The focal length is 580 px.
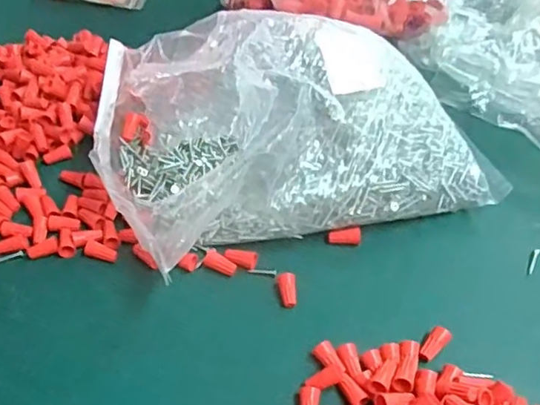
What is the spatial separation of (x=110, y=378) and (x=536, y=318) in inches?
10.85

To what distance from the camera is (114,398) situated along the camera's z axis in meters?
0.340

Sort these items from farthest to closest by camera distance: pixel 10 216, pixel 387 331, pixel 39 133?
1. pixel 39 133
2. pixel 10 216
3. pixel 387 331

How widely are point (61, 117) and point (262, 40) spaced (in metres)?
0.185

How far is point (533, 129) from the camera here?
0.455 metres

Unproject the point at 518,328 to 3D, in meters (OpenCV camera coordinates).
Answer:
(0.157, 0.082, 0.376)

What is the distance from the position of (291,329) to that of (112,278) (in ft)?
0.429

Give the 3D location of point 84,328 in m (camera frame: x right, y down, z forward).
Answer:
(-0.124, 0.084, 0.370)

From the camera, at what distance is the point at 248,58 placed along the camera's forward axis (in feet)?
1.301

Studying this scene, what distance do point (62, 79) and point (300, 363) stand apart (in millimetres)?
318

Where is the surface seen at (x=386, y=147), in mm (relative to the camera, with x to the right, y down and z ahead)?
(77, -34, 413)

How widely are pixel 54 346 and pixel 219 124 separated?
0.177 m

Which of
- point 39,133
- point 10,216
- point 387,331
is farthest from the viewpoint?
point 39,133

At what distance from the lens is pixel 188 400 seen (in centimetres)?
33.8

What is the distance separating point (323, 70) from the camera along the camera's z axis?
16.69 inches

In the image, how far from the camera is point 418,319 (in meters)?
0.378

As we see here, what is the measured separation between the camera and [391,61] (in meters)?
0.451

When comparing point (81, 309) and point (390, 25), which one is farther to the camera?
point (390, 25)

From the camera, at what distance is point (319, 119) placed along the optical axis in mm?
403

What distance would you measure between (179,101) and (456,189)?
0.204 metres

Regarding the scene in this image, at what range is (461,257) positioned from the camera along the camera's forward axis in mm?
416
